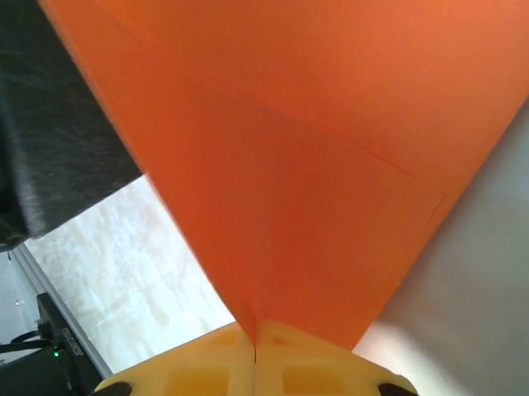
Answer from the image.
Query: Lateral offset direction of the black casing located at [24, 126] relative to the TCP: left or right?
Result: left
